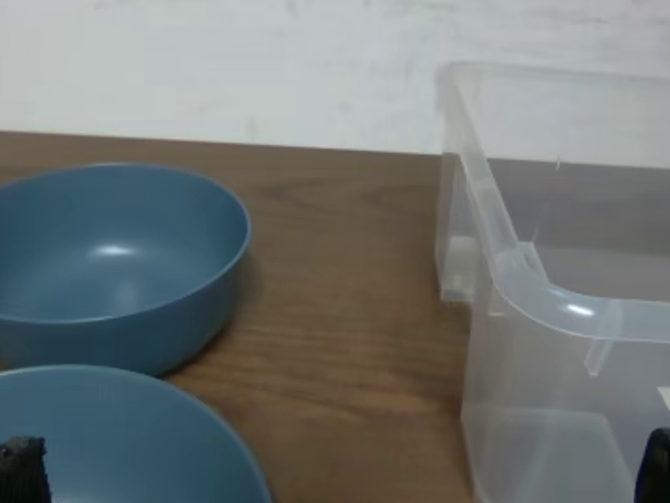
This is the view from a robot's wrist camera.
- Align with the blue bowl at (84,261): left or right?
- Left
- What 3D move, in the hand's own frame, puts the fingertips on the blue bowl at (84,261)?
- Left: 16.2 cm, down: 11.5 cm, forward: 28.8 cm
